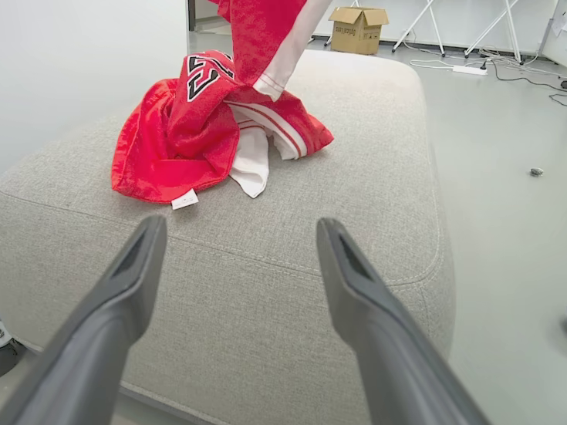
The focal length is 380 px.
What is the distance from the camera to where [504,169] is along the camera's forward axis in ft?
4.586

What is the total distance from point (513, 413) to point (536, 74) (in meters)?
2.812

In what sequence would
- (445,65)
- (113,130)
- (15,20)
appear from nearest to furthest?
1. (113,130)
2. (15,20)
3. (445,65)

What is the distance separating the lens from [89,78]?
855 mm

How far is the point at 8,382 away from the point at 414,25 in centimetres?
321.6

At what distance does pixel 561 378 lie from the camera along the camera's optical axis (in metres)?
0.683

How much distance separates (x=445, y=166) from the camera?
4.459ft

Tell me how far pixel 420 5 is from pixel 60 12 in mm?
2856

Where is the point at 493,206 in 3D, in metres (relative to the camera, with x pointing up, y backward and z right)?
(0.019, -1.172, 0.601)

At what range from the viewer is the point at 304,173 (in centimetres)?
42.2

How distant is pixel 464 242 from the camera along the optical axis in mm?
998

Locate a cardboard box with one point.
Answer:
(358, 28)

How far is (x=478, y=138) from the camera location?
5.369ft

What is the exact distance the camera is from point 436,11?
2.907 m

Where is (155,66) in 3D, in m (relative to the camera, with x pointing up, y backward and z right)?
(0.456, -1.127, -0.394)

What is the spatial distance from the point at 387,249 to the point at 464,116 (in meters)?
1.736

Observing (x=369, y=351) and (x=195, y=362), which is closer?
(x=369, y=351)

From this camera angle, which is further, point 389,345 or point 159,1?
point 159,1
